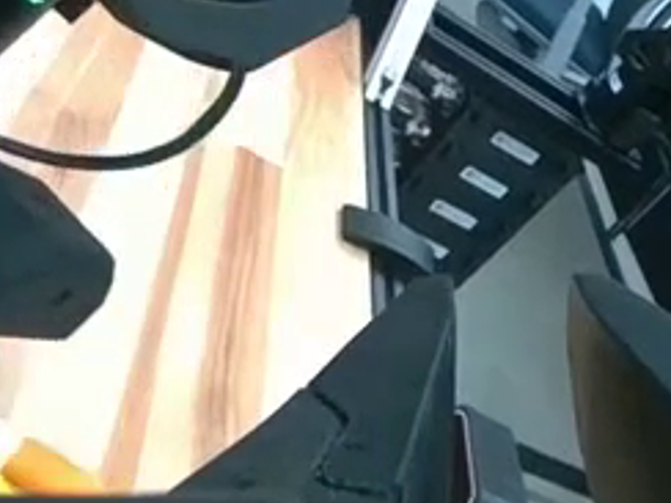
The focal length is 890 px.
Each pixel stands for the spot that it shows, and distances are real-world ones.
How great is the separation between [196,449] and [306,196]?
0.18 metres

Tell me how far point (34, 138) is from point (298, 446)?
34.3 cm

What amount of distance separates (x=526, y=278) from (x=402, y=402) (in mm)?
2369

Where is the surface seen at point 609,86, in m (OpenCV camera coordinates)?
(0.236, -0.141, 0.738)

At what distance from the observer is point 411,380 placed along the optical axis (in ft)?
0.25

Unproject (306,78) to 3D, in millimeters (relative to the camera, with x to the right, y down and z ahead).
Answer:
(-17, -109, 557)

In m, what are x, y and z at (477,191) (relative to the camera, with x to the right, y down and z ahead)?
(0.122, -0.052, 0.752)

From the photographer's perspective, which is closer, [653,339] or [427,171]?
[653,339]

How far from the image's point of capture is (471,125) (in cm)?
71.7

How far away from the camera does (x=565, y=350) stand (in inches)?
88.55

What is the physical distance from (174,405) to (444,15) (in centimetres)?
46.9

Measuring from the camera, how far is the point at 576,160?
2.419ft

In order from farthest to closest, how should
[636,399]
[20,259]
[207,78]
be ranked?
[207,78]
[20,259]
[636,399]

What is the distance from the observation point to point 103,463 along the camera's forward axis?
11.92 inches

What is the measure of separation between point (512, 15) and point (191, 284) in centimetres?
192.4

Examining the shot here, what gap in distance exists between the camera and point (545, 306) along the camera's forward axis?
2.34 metres

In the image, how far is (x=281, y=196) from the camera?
1.499 feet

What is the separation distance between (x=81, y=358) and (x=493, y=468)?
149 mm

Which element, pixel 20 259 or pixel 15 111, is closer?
pixel 20 259

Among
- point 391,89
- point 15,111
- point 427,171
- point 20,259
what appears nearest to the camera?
point 20,259

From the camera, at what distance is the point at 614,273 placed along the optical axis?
2739 mm

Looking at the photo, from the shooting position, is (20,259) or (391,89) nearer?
(20,259)

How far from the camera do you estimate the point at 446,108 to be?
0.72 metres
